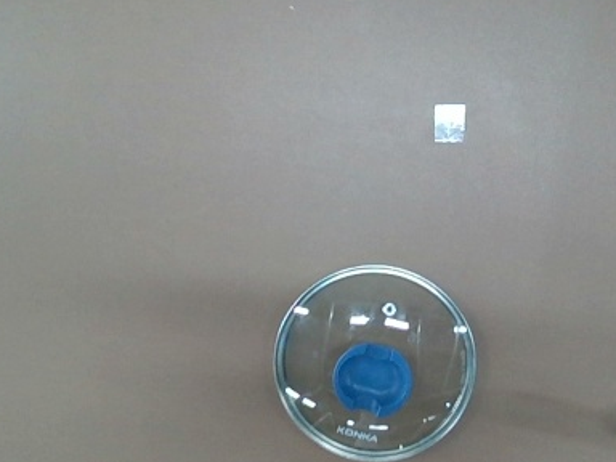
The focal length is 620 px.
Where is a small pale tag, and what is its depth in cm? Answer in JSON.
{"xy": [451, 127], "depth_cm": 50.8}
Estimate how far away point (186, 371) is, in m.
0.54
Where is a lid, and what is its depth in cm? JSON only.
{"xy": [377, 361], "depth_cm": 50.4}
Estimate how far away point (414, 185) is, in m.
0.52
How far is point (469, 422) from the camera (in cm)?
53.3
